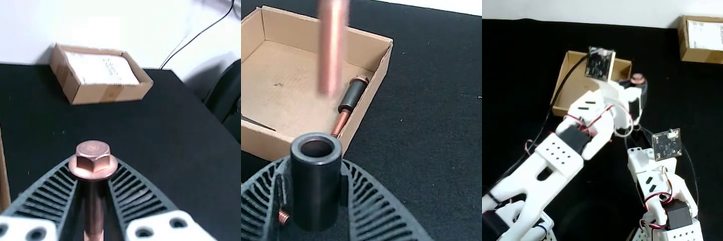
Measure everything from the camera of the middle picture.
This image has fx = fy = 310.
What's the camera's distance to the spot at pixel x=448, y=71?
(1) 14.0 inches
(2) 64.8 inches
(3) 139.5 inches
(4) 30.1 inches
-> (1)
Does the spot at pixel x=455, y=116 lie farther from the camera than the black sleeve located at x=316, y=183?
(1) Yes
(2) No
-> (1)
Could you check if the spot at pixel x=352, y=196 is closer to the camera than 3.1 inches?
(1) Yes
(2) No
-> (2)
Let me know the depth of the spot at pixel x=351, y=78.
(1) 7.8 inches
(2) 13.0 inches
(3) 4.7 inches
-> (2)
